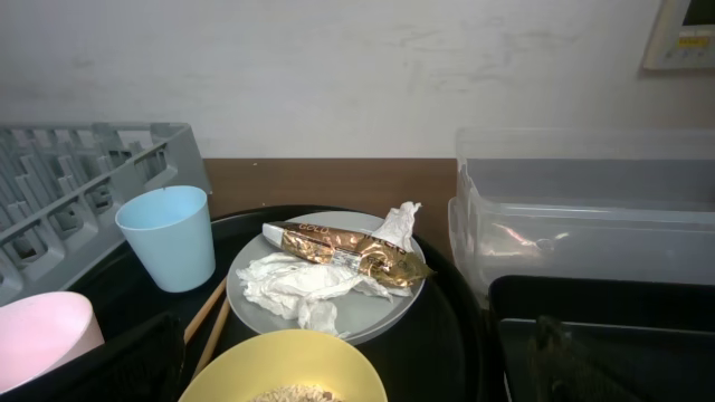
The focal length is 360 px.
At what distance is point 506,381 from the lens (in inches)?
9.31

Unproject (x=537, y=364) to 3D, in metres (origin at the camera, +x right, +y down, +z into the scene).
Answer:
(0.046, 0.041, 0.090)

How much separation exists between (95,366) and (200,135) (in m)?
0.640

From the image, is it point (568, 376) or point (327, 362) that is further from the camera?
point (327, 362)

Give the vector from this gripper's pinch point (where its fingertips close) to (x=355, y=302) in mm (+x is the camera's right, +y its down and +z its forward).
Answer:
(2, 59, 236)

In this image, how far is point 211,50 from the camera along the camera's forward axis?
1.881ft

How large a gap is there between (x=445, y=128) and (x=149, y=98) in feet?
1.664

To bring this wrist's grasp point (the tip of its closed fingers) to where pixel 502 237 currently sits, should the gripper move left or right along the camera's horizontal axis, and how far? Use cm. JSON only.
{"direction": "right", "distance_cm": 11.6}

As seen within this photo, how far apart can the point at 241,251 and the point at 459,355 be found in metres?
0.229

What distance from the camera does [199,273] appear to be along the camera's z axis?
350 millimetres

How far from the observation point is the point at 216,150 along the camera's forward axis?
655 millimetres

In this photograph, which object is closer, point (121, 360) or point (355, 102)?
point (121, 360)

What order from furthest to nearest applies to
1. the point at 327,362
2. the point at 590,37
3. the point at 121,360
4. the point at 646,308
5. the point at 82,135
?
the point at 82,135 > the point at 590,37 > the point at 646,308 > the point at 327,362 > the point at 121,360

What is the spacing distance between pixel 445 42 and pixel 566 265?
0.371m

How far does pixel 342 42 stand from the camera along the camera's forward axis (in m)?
0.547

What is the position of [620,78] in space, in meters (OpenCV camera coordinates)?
(0.387, -0.176, 0.521)

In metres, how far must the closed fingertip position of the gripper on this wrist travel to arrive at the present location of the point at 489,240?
0.221

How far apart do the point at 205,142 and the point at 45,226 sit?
369 mm

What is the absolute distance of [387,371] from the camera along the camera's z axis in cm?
26.8

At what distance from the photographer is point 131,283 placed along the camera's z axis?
0.362 m

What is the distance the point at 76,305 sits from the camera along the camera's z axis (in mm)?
231

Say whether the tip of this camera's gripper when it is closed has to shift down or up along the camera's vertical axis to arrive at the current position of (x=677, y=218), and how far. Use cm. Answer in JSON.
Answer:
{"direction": "up", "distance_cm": 2.2}

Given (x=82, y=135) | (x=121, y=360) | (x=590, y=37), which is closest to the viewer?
(x=121, y=360)

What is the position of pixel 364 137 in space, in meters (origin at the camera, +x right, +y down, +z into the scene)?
(0.018, -0.105, 0.616)

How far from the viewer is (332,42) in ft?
1.798

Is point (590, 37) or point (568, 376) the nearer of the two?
point (568, 376)

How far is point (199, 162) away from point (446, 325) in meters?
0.403
